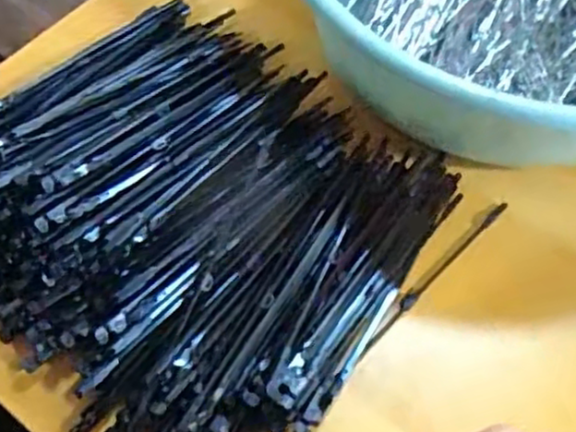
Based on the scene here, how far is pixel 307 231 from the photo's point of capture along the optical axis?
0.386m

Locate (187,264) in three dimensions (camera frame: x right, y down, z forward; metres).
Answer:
(-0.053, 0.025, 0.360)

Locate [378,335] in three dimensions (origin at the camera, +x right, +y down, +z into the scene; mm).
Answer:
(45, 63, 376)

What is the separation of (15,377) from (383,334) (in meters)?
0.194

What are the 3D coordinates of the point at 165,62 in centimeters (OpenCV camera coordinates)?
(-7.8, -9.6, 44.0)

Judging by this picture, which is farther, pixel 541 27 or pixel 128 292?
pixel 541 27

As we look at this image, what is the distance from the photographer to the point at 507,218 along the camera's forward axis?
0.431m

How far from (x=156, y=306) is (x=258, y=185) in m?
0.090

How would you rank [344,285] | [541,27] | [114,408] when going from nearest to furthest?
[114,408], [344,285], [541,27]

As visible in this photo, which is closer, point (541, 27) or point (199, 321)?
point (199, 321)

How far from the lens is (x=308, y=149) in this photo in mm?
408

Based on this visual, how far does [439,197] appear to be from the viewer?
16.82 inches

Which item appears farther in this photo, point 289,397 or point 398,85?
point 398,85

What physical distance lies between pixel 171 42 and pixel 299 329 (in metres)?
0.217

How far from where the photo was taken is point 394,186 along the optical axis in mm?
415

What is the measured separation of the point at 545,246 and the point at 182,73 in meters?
0.236

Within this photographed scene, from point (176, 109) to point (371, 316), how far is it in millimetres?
160

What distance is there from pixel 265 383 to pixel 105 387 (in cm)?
8.0

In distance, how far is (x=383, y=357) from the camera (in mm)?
373

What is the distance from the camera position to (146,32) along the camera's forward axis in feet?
1.538

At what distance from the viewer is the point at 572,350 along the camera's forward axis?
40.1cm

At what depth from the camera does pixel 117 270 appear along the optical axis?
34.7cm

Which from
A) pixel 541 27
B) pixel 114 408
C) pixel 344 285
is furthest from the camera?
pixel 541 27
